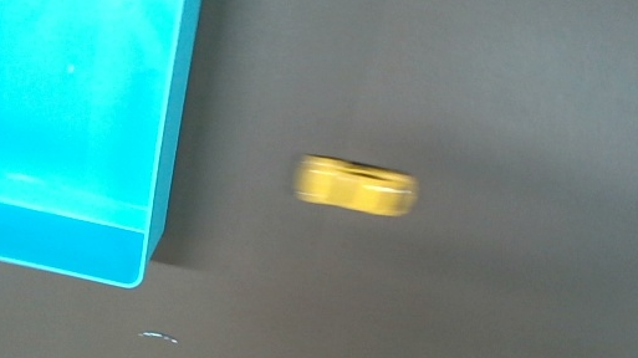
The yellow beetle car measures 1.8 in across.
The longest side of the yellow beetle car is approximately 5.1 in.
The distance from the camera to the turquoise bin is 17.8 in.
